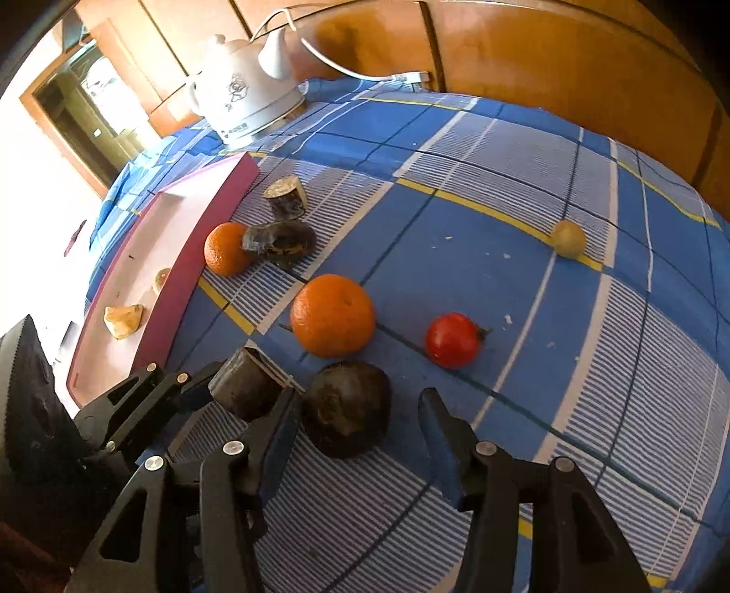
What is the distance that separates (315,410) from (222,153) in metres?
0.44

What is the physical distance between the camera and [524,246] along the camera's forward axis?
150 millimetres

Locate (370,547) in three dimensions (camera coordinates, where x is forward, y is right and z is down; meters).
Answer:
(0.100, 0.005, 0.108)

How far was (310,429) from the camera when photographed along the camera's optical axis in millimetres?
118

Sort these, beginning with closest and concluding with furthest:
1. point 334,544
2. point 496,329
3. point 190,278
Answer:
1. point 334,544
2. point 496,329
3. point 190,278

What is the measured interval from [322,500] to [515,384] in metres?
0.11

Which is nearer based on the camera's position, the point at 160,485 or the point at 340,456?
the point at 160,485

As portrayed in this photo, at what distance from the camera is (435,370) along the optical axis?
0.14m

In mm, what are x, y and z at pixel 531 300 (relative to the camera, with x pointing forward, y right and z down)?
(136, 96, -10)

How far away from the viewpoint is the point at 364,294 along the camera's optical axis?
13.8 centimetres

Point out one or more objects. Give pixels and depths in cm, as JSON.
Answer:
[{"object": "dark round fruit", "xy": [347, 418], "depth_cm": 11.1}]

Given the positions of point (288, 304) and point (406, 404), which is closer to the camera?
point (406, 404)

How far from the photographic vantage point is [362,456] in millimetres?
124

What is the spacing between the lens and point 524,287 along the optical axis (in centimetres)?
14.0

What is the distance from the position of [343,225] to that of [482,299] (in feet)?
0.36

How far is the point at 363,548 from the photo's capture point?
10.0 cm

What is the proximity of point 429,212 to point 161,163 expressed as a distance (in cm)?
78.3

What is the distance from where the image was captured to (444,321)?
0.405ft
